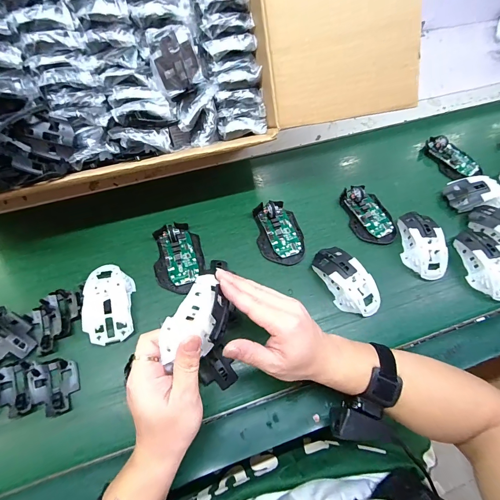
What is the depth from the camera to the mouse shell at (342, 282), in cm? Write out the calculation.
Edges: (327, 248), (369, 316)
True span across the view ≈ 12.1 cm
Span in pixels = √((369 − 327)² + (316 − 248)²) = 80 px
Focal length ≈ 310 px
Distance = focal length × true span ÷ span in pixels = 310 × 12.1 ÷ 80 = 46.9 cm
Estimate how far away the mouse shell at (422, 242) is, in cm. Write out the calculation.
Edges: (423, 215), (423, 279)
True span across the view ≈ 10.3 cm
Span in pixels = 279 − 215 = 64 px
Distance = focal length × true span ÷ span in pixels = 310 × 10.3 ÷ 64 = 49.9 cm
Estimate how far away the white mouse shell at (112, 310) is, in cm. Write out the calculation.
Edges: (109, 264), (105, 345)
True span across the view ≈ 11.4 cm
Span in pixels = √((109 − 105)² + (345 − 264)²) = 81 px
Distance = focal length × true span ÷ span in pixels = 310 × 11.4 ÷ 81 = 43.6 cm
